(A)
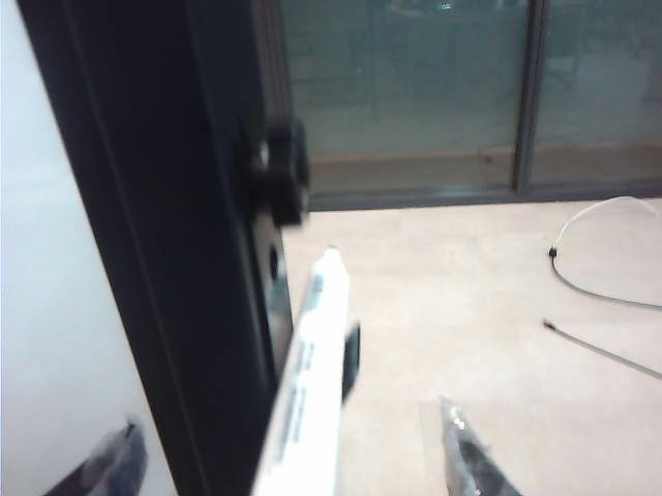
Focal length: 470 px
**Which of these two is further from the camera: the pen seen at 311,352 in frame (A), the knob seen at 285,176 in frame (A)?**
The pen

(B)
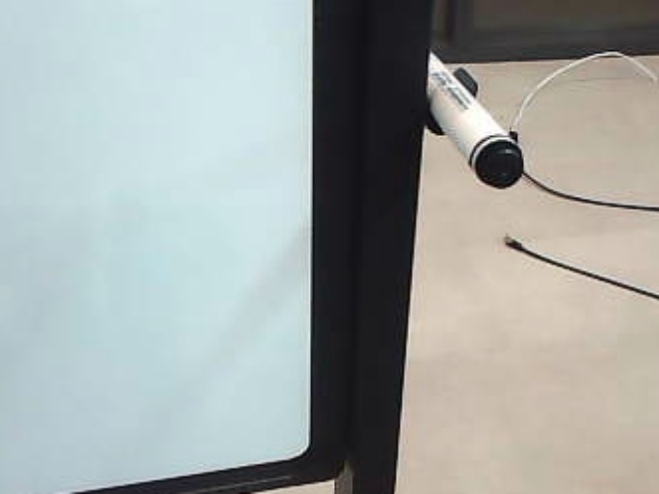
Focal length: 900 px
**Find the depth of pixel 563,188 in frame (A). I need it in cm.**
About 211.3cm

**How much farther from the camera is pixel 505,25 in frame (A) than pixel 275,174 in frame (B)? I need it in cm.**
150.7cm

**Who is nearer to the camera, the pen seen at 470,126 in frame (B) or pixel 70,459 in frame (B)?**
The pen seen at 470,126 in frame (B)

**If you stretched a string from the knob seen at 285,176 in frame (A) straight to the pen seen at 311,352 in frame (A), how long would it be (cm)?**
About 4.6cm

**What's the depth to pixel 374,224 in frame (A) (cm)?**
About 209.4cm

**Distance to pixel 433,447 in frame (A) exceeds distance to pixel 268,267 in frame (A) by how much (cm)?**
About 96.4cm

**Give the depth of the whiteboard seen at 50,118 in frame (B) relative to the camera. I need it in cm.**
About 29.5cm

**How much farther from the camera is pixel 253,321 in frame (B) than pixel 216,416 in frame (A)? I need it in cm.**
24.3cm

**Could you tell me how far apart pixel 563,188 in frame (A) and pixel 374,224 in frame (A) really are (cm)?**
About 86.2cm

